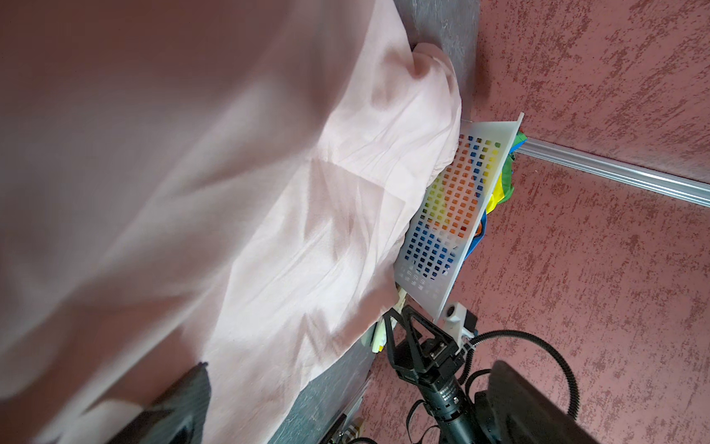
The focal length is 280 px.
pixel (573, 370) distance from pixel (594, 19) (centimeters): 69.5
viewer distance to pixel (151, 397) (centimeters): 8.3
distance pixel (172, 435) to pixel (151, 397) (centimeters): 1.5
